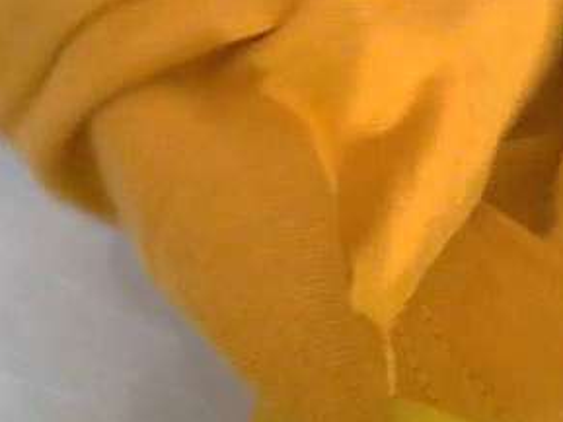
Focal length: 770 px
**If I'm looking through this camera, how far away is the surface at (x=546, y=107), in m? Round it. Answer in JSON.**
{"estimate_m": 0.15}

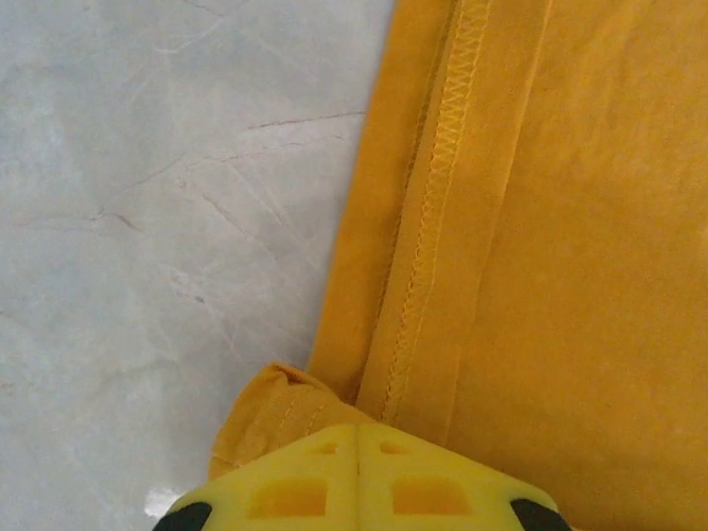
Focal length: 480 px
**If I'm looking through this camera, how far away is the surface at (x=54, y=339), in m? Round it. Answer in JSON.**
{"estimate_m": 0.13}

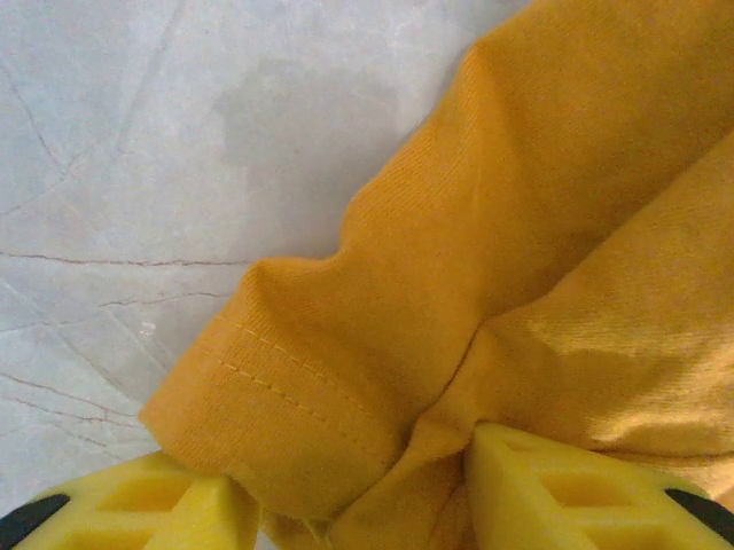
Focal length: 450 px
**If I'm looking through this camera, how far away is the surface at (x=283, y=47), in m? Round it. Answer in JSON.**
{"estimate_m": 0.07}

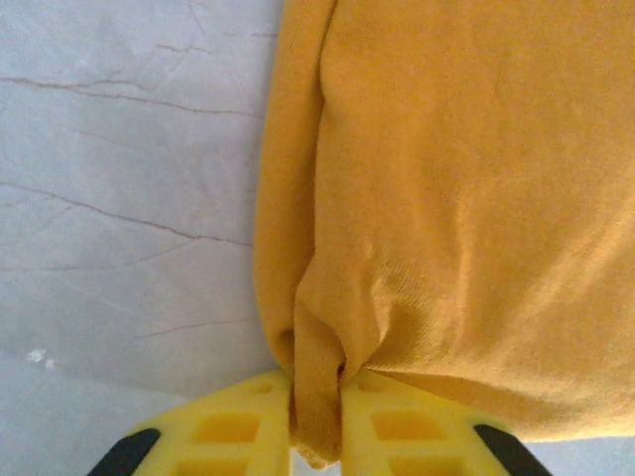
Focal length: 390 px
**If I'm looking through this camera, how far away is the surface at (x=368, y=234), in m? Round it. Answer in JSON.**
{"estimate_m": 0.08}

